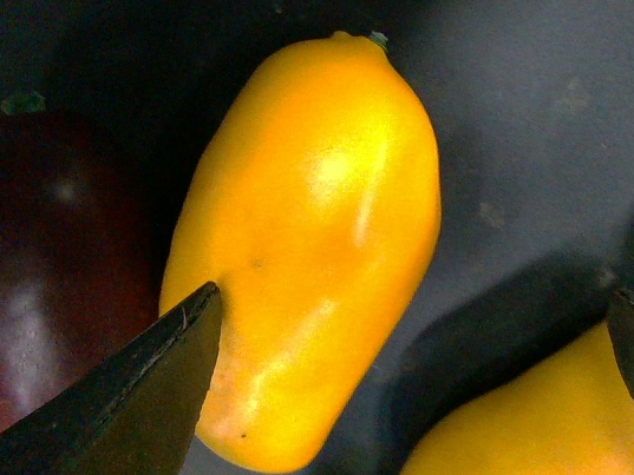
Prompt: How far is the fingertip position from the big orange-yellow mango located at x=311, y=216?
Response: Approx. 28 millimetres.

